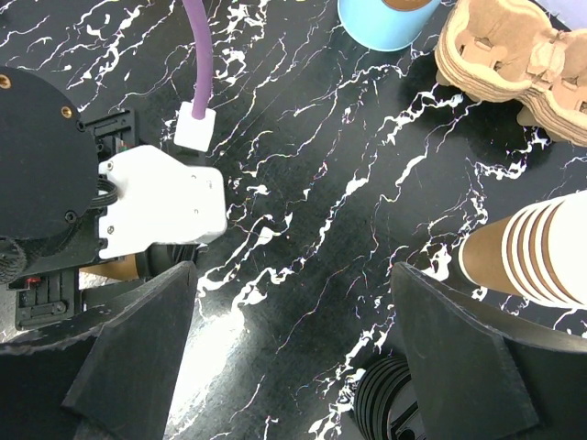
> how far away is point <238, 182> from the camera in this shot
0.373m
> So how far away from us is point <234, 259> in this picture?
0.361m
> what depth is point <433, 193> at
0.396m
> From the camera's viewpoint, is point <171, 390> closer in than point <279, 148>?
yes
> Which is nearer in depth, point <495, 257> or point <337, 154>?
point <495, 257>
